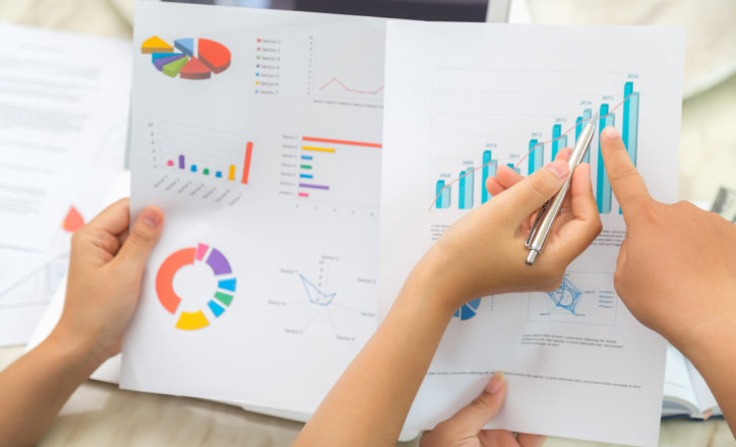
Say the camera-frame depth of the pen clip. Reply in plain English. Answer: Seen from the camera, the pen clip lies at a depth of 0.606 meters.
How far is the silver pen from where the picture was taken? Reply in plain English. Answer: The estimated depth of the silver pen from the camera is 0.609 meters.
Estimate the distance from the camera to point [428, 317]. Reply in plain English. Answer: Measured from the camera, point [428, 317] is 0.609 meters away.
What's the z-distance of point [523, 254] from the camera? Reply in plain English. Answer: Point [523, 254] lies at roughly 0.598 meters from the camera.
